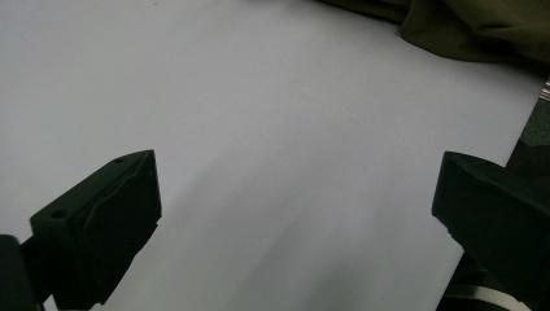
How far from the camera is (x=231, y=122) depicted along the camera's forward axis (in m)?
0.18

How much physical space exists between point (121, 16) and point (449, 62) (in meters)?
0.28

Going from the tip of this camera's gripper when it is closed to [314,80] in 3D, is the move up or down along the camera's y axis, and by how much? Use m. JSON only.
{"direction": "up", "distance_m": 0.060}

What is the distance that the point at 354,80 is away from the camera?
0.20 metres

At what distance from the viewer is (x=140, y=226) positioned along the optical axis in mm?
77

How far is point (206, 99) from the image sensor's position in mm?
194

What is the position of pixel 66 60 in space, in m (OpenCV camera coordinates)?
(-0.167, -0.077, 0.224)

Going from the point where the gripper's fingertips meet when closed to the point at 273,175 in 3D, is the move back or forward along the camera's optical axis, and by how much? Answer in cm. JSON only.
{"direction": "forward", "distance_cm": 4.7}

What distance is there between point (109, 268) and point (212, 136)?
0.12 meters

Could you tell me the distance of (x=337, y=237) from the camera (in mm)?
141

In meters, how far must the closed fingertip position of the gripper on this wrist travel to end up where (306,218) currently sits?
0.04

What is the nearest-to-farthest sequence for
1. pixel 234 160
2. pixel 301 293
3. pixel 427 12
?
1. pixel 301 293
2. pixel 234 160
3. pixel 427 12

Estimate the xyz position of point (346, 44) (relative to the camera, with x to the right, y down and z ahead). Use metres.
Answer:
(0.055, -0.086, 0.216)

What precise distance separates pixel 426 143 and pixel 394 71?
61 mm

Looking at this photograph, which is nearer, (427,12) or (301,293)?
(301,293)

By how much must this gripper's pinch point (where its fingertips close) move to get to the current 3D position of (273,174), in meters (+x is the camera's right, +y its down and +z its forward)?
(-0.011, 0.003, 0.048)

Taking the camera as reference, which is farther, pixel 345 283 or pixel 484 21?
pixel 484 21

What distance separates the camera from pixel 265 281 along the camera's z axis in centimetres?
13.2

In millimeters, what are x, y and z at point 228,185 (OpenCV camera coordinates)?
(-26, 17, 159)

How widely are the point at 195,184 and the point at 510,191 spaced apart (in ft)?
0.45

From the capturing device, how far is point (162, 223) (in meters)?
0.15

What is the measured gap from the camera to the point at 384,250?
13.7 centimetres

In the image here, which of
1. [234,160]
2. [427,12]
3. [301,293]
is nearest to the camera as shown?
[301,293]

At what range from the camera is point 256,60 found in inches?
8.36

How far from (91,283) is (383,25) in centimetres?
24.8

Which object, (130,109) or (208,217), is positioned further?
(130,109)

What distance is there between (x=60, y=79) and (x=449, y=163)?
0.26 meters
